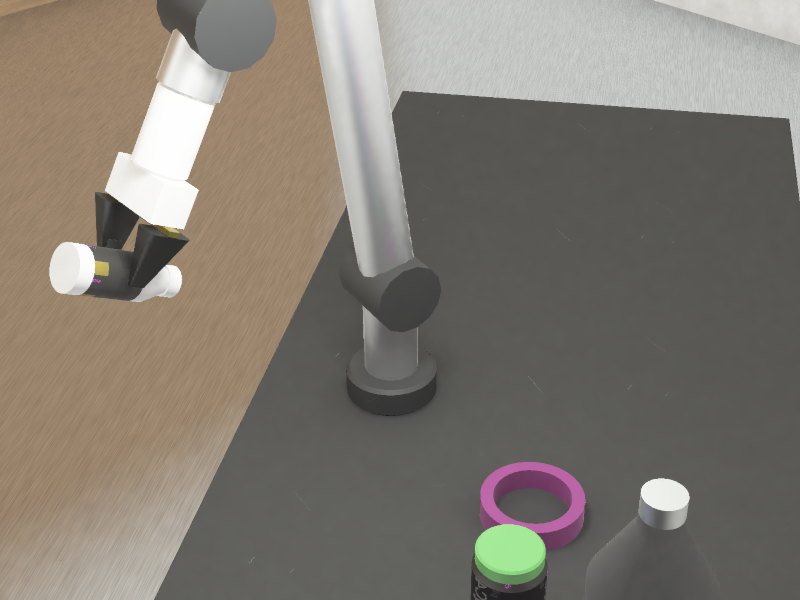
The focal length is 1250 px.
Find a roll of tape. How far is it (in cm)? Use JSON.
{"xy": [541, 481], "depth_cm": 124.4}
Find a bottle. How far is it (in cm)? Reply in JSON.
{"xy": [105, 274], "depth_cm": 109.2}
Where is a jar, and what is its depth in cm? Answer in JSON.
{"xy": [509, 565], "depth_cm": 102.1}
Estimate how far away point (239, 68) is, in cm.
106.8
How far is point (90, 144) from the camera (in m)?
3.35
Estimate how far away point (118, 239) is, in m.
1.14
